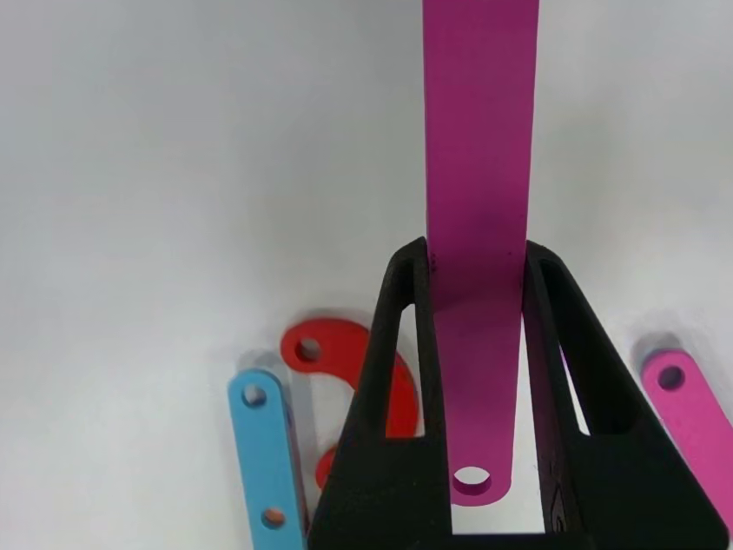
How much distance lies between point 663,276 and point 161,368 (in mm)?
193

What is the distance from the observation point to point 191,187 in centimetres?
21.5

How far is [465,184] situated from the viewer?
0.370 feet

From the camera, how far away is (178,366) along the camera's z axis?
228 mm

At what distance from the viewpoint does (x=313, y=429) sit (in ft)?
0.727

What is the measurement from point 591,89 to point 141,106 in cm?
16.0

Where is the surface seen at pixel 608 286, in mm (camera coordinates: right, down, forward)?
(87, 4, 193)

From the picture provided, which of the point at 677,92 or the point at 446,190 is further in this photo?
the point at 677,92

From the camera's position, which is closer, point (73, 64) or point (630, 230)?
point (630, 230)

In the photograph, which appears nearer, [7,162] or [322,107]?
[322,107]

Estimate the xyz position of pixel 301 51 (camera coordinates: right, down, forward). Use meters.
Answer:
(-0.022, -0.077, 0.199)

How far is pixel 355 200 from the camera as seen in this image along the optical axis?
0.204 m

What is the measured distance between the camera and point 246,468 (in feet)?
0.716

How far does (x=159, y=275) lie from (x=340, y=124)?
0.090 meters

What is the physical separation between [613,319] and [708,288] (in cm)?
3.5

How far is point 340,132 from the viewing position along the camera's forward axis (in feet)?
0.659

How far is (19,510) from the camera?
254mm

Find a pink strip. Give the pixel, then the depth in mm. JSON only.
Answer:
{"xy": [479, 139], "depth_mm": 109}
